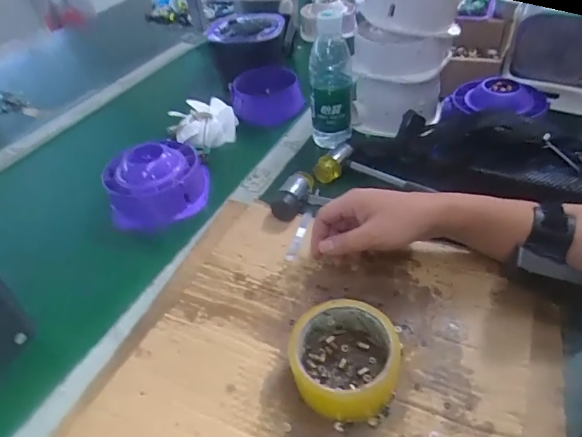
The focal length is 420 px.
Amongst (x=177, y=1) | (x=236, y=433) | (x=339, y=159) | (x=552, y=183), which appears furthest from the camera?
(x=177, y=1)

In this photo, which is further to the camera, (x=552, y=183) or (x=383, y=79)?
(x=383, y=79)

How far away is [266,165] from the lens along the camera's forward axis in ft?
2.059

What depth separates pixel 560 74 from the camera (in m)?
0.601

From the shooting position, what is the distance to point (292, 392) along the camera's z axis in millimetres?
365

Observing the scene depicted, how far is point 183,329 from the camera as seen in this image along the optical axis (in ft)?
1.370

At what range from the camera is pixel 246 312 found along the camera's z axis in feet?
1.392

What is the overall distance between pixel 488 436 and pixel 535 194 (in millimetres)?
271

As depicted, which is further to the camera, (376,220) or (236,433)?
(376,220)

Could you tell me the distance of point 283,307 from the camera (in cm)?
42.6

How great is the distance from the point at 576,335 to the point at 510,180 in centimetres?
17.8

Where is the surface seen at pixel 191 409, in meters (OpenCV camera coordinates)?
(-0.085, 0.165, 0.359)

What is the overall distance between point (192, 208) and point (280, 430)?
1.096 feet

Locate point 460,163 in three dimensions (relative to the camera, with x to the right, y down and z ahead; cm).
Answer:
(20.2, -6.6, 49.4)

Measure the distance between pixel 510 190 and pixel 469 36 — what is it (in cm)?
44.1

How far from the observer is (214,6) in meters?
1.179

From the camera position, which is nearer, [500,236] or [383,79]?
[500,236]

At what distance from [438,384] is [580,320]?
0.551 feet

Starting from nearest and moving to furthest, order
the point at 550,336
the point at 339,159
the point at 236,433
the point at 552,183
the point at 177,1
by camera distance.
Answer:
the point at 236,433 < the point at 550,336 < the point at 552,183 < the point at 339,159 < the point at 177,1

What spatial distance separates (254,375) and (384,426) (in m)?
0.121

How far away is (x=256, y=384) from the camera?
0.371m

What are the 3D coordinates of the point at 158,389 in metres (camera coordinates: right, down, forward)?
(-0.119, 0.154, 0.376)

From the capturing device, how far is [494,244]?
41.5cm
